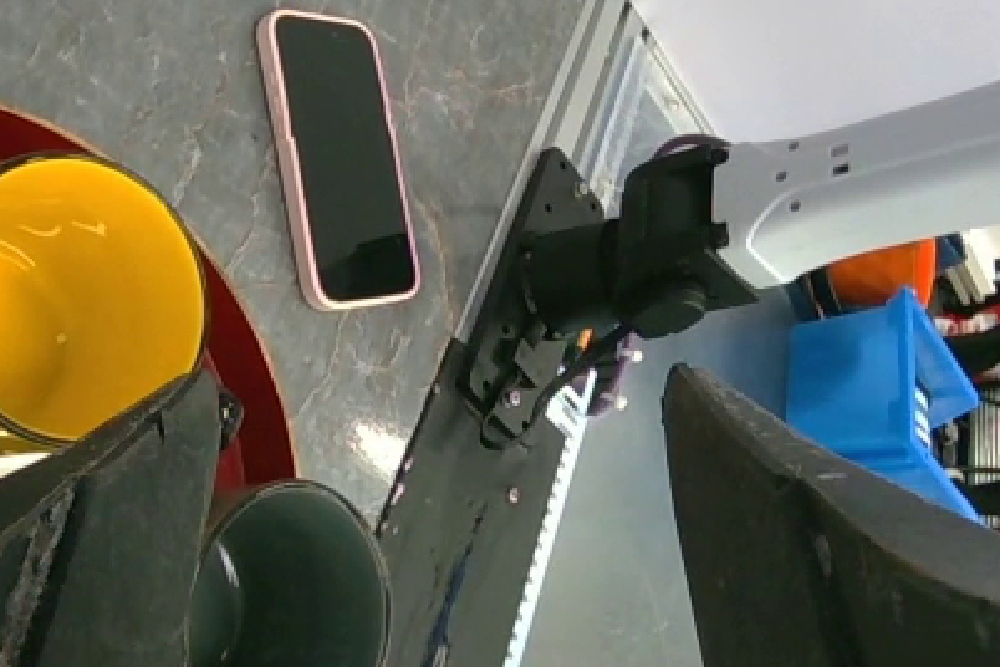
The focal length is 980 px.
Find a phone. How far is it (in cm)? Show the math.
Location: (342, 153)
Edges: (311, 14), (366, 307)
Size in the image = √((366 - 311)² + (307 - 14)²) = 298 px
Actual size ≈ 15.3 cm
Distance from the camera = focal length · actual size / size in the image = 980 · 15.3 / 298 = 50.3 cm
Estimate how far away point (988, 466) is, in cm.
375.6
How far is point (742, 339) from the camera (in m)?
0.836
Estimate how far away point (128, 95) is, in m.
0.417
